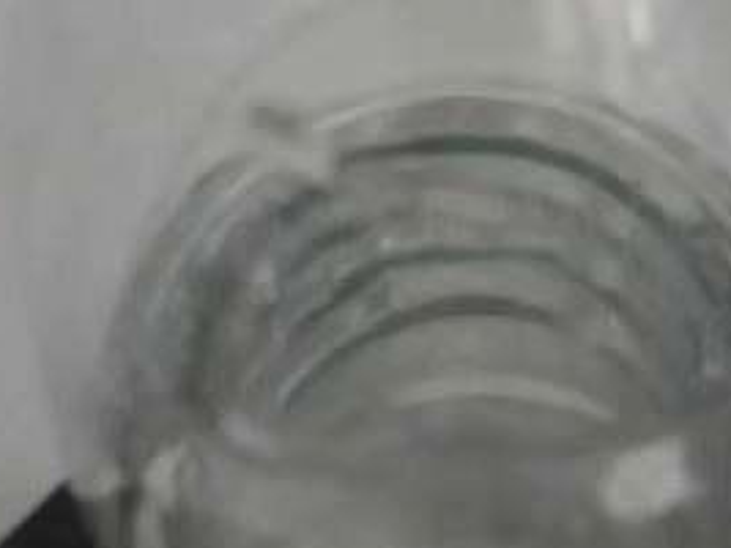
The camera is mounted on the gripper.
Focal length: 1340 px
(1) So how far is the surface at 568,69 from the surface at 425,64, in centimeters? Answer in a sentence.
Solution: Measured in 3D, the distance from the surface at 568,69 to the surface at 425,64 is 2.7 cm.
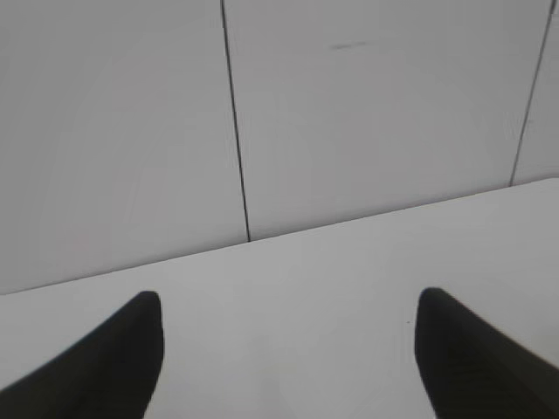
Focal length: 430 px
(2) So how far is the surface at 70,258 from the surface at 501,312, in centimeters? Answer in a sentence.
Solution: Measured in 3D, the distance from the surface at 70,258 to the surface at 501,312 is 48.4 cm.
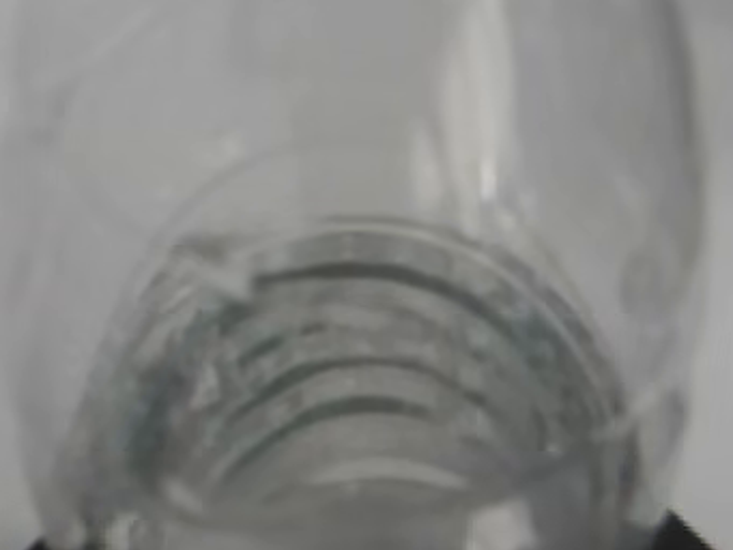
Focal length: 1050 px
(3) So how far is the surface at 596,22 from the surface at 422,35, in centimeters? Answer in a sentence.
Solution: Measured in 3D, the distance from the surface at 596,22 to the surface at 422,35 is 5.2 cm.
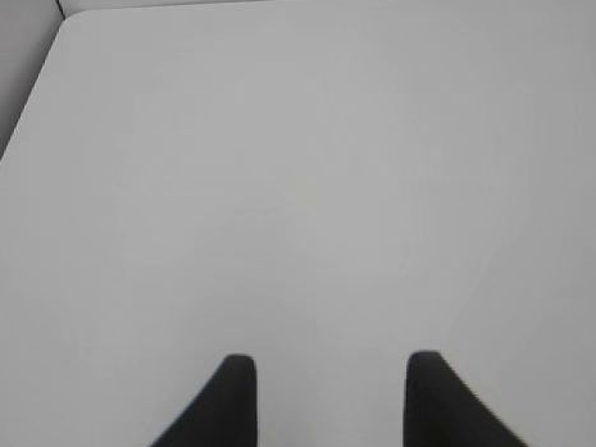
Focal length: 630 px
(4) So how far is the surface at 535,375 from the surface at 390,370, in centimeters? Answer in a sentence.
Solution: Measured in 3D, the distance from the surface at 535,375 to the surface at 390,370 is 8.7 cm.
